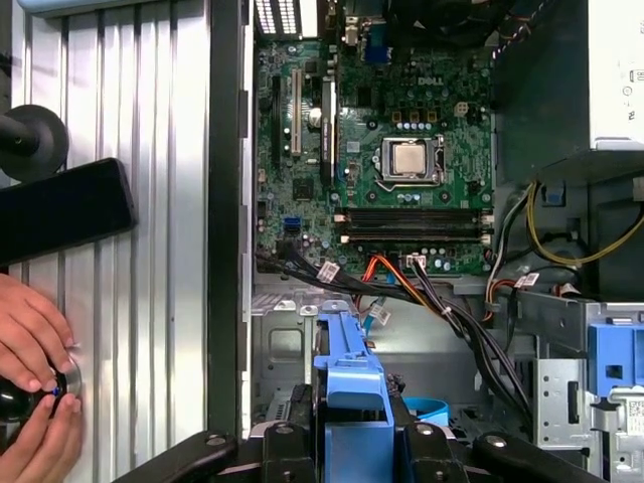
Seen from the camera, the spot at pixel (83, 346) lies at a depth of 16.8 in.
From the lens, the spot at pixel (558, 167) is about 12.9 in away.
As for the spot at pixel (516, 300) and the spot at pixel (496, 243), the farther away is the spot at pixel (496, 243).
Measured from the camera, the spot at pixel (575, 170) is 13.4 in away.
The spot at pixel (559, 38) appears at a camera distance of 12.1 in.
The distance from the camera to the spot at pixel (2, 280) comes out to 16.2 in.
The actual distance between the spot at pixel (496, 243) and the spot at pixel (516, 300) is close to 3.1 in.
